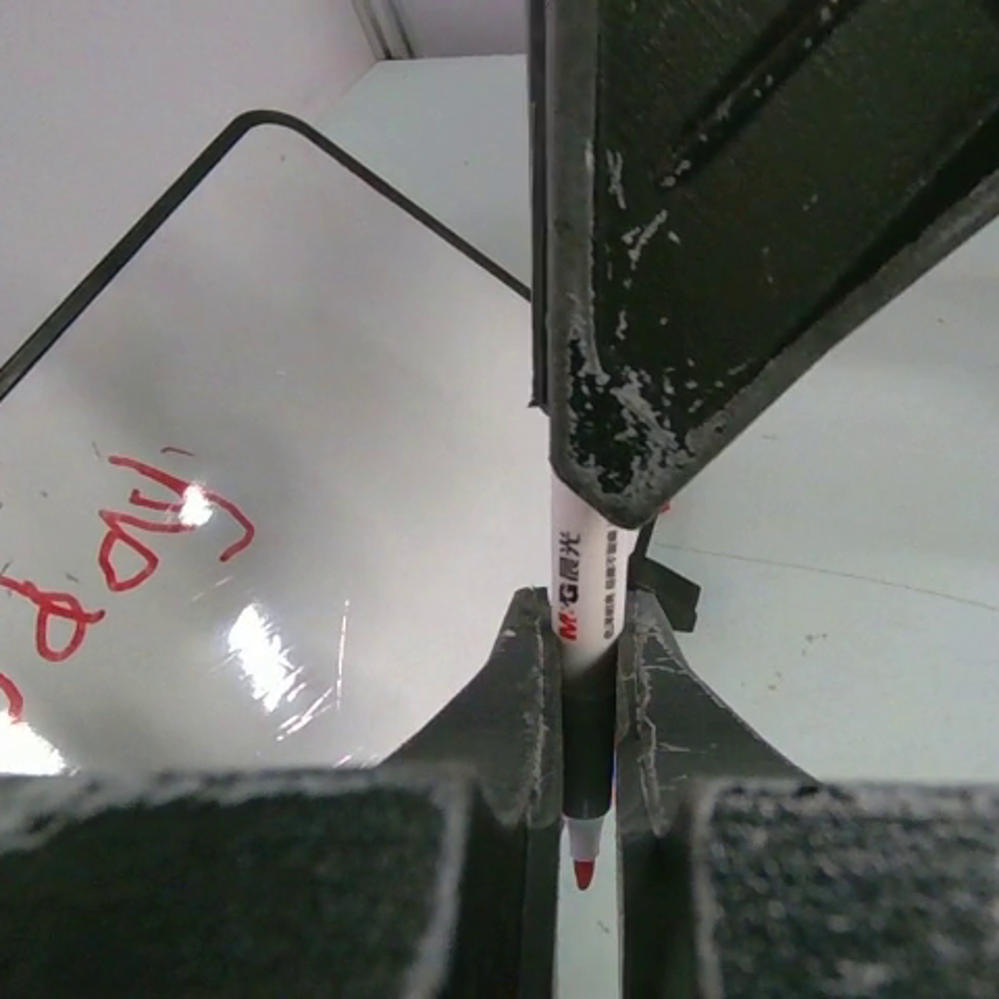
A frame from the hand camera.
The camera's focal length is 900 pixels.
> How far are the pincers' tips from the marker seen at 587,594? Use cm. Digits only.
4.4
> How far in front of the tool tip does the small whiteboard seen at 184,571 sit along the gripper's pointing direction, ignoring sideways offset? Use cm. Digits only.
6.7
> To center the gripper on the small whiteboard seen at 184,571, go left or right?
left
